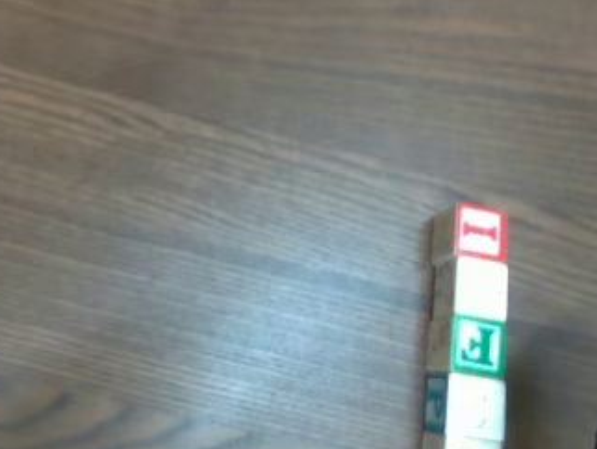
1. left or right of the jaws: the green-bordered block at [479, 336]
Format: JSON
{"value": "right"}
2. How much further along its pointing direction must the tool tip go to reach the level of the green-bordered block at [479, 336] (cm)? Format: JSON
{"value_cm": 17.9}
